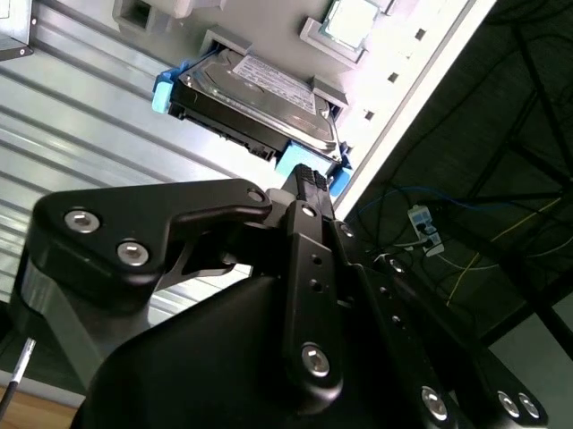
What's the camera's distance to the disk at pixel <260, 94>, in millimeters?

216 mm.

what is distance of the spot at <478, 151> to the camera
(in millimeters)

1205 mm.

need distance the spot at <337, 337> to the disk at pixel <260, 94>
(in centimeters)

17.6 cm.

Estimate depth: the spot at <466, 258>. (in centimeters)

142.3 cm.

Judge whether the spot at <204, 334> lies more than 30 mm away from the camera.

Yep.

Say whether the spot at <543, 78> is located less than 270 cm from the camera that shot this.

Yep.

